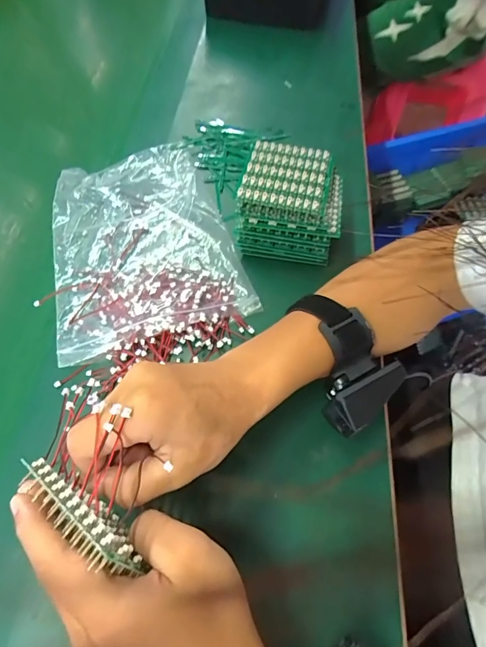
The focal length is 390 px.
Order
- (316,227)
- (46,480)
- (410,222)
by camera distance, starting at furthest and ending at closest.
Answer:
(410,222) > (316,227) > (46,480)

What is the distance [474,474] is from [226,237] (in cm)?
36.8

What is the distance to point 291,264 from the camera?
1.272 ft

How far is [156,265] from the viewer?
15.21 inches

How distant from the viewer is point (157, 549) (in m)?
0.214

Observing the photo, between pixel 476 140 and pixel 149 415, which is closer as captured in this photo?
pixel 149 415

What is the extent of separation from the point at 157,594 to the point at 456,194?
957mm

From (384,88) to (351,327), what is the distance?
117.7 cm

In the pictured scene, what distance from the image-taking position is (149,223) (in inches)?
16.17

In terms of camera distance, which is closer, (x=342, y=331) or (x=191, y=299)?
(x=342, y=331)

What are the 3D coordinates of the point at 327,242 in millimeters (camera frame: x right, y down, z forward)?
(78, -76, 353)

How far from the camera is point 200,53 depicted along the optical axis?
58.3 cm

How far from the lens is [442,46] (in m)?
0.996

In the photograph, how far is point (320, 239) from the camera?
35.2cm

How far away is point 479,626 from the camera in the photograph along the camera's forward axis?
14.89 inches

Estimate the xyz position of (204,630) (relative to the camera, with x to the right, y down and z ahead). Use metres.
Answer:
(-0.018, 0.146, 0.200)

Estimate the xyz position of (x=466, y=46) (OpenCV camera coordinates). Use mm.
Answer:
(642, -796, 1027)

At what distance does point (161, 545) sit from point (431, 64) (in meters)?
1.349

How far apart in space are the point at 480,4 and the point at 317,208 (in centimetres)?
113.9

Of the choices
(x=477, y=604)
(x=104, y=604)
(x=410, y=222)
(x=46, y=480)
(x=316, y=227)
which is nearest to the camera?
(x=104, y=604)

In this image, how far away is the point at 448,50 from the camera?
101.4cm

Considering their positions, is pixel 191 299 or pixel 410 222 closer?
pixel 191 299

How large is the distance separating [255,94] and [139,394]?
0.482 m
